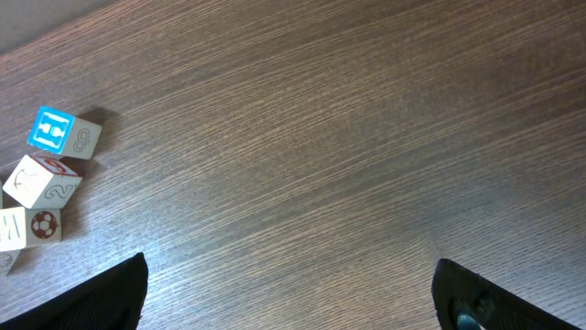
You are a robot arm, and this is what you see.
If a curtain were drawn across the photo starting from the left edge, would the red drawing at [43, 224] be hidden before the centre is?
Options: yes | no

yes

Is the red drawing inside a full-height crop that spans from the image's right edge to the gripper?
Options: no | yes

no

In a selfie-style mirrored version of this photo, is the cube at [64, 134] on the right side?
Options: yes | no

yes

